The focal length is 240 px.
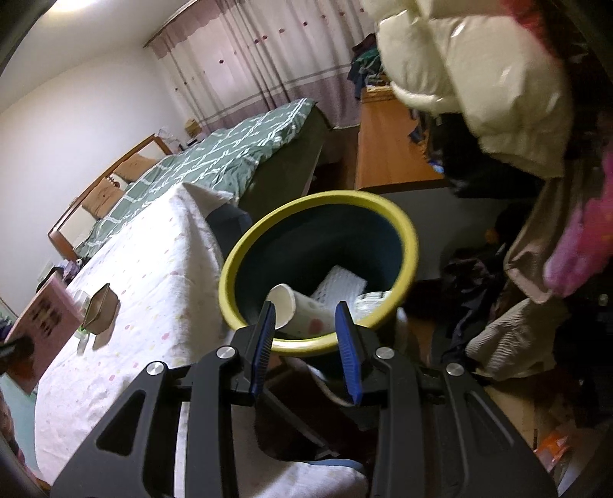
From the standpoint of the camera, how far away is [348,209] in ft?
1.086

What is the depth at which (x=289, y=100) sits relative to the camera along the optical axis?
2.490 metres

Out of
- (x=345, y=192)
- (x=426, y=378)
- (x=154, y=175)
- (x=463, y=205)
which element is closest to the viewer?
(x=426, y=378)

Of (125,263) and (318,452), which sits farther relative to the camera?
(318,452)

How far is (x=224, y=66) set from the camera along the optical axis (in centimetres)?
224.1

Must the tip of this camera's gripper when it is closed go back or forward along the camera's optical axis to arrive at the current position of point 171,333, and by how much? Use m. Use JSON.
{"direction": "forward", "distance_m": 0.057}

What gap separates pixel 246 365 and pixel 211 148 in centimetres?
204.4

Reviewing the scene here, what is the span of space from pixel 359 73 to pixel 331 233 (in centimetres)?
200.2

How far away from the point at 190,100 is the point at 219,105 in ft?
1.700

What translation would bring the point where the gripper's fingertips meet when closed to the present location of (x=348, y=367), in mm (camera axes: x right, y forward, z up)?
(16, -48, -8)

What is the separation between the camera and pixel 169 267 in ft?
0.868

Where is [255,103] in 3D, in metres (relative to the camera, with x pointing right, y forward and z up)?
(-0.634, 2.602, 1.927)

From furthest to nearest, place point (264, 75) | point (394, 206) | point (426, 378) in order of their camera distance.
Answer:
1. point (264, 75)
2. point (394, 206)
3. point (426, 378)

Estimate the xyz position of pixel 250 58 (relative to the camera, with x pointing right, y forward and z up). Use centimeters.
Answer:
(-66.2, 213.0, 238.7)

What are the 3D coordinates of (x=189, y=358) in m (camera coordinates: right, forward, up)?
(-0.101, 0.175, -0.095)

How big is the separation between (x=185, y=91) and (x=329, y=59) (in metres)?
2.096

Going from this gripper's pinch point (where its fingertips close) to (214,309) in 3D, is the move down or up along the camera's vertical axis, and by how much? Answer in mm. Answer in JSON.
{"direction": "down", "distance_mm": 37}

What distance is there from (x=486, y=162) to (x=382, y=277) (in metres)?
0.242

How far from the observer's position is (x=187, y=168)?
1.574 m

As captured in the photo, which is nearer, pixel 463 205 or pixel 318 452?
pixel 463 205

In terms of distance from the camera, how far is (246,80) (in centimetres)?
237.3

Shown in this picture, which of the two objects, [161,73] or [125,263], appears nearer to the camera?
[125,263]

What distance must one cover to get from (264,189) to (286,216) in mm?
722

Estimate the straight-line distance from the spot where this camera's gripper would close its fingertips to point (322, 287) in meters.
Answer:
0.256

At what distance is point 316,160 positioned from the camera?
1.608m

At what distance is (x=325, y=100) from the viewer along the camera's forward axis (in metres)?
2.398

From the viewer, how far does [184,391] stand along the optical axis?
0.063 meters
